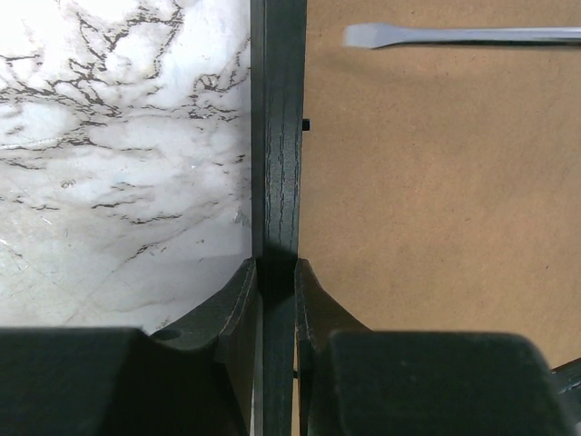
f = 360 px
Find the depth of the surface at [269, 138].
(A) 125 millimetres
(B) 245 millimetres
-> A
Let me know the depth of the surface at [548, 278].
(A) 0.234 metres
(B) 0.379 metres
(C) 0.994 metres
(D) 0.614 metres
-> A
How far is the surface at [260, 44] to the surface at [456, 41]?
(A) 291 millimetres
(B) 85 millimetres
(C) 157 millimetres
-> B
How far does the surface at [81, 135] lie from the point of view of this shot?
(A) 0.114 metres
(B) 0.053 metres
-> A
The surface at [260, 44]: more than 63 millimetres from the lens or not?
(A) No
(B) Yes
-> B
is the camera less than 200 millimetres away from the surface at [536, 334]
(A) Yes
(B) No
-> B
